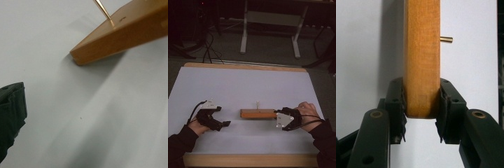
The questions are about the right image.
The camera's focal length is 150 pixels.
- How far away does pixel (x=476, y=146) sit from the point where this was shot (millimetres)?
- 61mm.
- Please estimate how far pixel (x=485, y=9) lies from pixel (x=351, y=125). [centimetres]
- 39.5cm.
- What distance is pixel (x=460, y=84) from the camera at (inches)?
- 11.6in.
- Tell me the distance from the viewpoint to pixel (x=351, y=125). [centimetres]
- 15.3cm.
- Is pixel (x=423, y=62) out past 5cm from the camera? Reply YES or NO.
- YES.
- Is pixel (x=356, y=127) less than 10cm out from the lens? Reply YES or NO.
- NO.
